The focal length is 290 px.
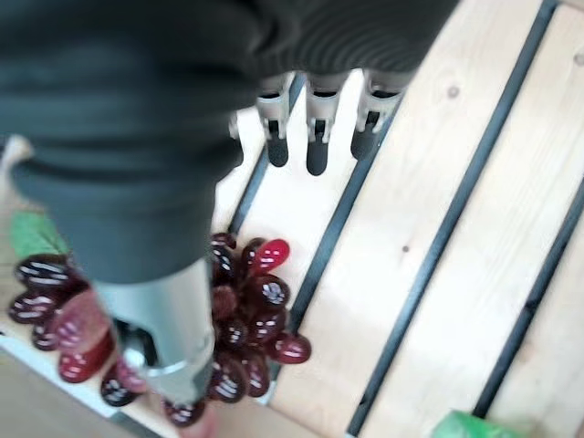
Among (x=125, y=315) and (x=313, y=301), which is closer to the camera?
(x=125, y=315)

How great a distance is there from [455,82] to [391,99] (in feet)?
0.47

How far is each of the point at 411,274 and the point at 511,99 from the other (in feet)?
0.48

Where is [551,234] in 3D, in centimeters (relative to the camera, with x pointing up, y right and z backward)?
(-0.2, 19.6, -20.7)

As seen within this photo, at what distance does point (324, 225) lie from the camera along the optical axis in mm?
230

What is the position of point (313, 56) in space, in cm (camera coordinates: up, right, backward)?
(3.8, 0.8, -6.3)

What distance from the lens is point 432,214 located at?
218mm

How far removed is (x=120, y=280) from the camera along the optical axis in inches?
2.46

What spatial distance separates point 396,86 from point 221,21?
7.6cm

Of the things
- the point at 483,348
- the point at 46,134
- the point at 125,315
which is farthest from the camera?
the point at 483,348

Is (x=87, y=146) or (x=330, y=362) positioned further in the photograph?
(x=330, y=362)

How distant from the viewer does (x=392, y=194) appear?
0.22 meters

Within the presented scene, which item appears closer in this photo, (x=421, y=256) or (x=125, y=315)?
(x=125, y=315)

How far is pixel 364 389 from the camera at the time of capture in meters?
0.22

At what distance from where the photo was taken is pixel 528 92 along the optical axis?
209 mm

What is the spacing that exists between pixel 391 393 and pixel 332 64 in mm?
235

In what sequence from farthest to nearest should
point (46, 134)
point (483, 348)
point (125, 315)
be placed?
point (483, 348)
point (125, 315)
point (46, 134)

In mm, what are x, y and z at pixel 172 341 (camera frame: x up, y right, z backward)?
(-28, -27, -74)

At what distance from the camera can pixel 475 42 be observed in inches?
8.38

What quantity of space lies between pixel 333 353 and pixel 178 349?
0.585 ft

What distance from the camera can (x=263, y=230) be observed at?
0.770 ft

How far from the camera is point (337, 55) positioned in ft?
0.21

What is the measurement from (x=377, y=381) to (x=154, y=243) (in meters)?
0.23
